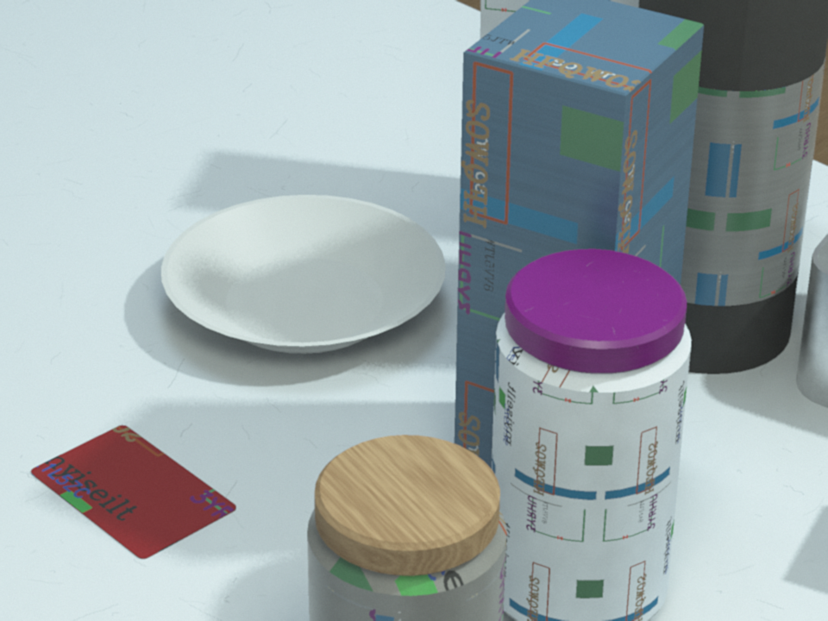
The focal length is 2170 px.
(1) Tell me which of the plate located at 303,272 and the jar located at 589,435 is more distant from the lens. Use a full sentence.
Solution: Depth comparison of the plate located at 303,272 and the jar located at 589,435: the farther is the plate.
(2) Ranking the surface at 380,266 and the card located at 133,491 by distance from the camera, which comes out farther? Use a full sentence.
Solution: Comparing the card located at 133,491 and the surface at 380,266, the more distant object is the surface at 380,266.
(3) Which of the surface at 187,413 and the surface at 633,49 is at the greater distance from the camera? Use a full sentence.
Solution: Between the surface at 187,413 and the surface at 633,49, the object deeper in the scene is the surface at 187,413.
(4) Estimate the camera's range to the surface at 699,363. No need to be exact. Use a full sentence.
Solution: The picture puts the surface at 699,363 at a depth of 1059 mm.
